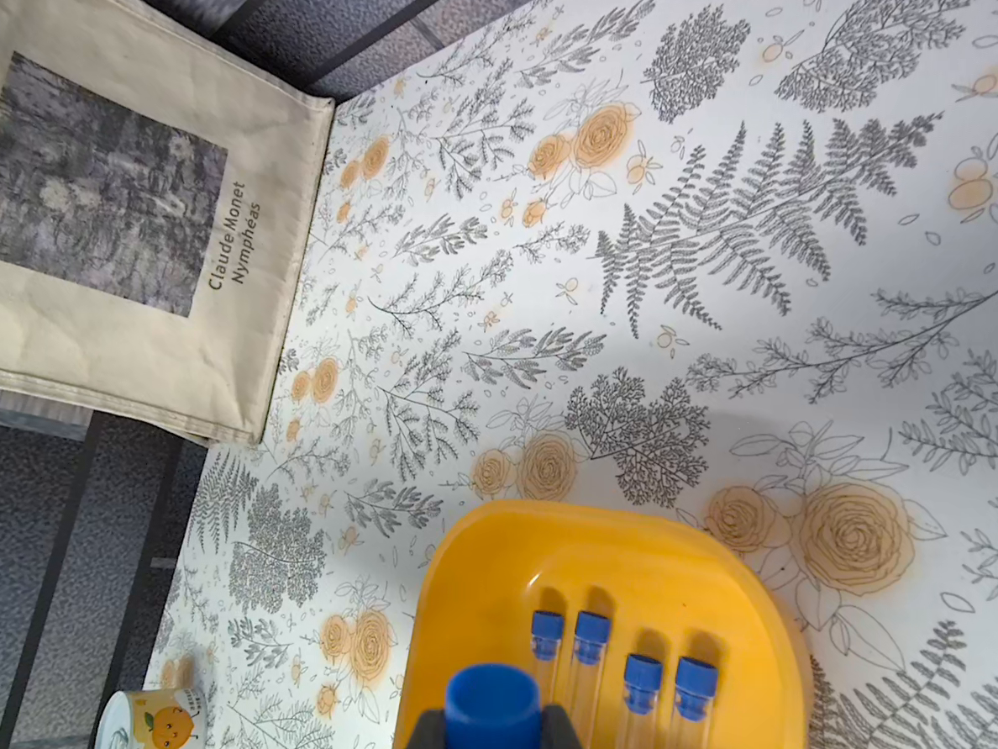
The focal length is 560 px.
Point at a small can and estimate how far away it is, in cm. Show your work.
Location: (151, 744)
Opposite edges: (95, 747), (205, 740)
Span in pixels = sqrt((205 - 95)**2 + (747 - 740)**2) = 110 px
Real span ~ 9.0 cm
Distance from the camera = focal length * real span / span in pixels = 560 * 9.0 / 110 = 45.8 cm
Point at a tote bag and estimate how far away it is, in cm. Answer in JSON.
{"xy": [87, 197], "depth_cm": 48.7}
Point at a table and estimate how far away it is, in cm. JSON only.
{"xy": [804, 303], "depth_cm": 24.7}
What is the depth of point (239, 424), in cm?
55.8
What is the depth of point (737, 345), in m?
0.263
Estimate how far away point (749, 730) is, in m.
0.219
